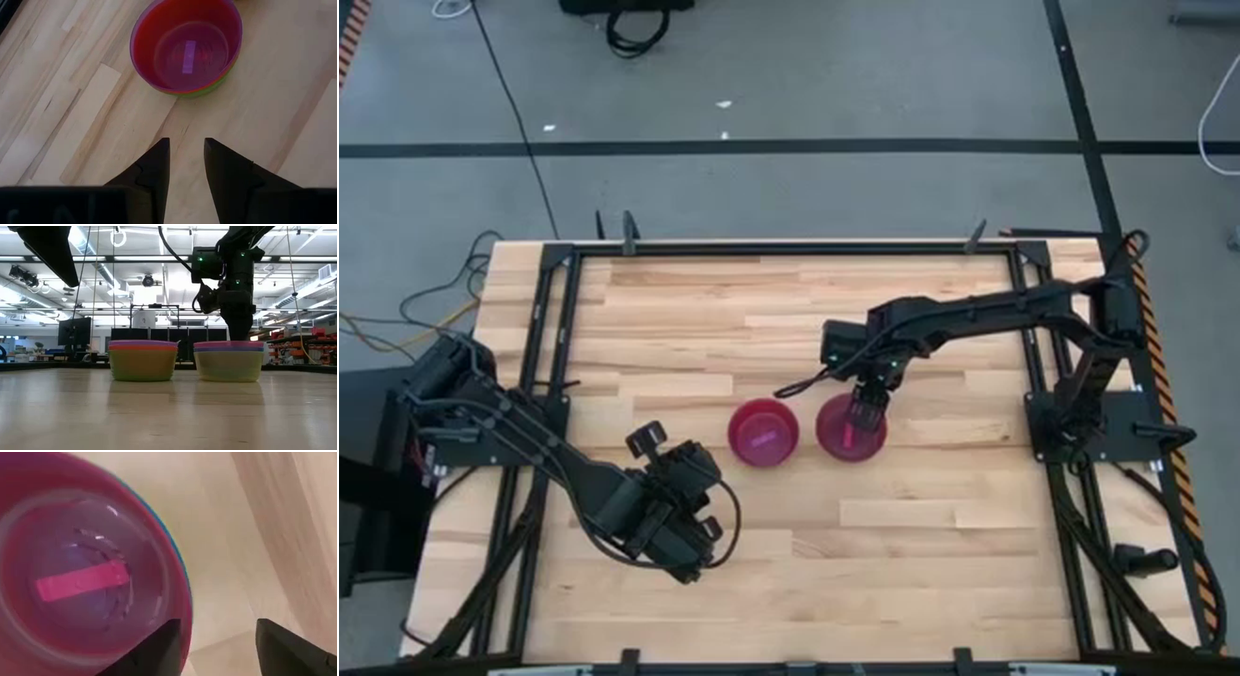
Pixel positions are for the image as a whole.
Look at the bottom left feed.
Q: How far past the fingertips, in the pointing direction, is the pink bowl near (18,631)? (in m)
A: 0.032 m more.
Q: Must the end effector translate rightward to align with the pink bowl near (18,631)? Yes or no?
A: no
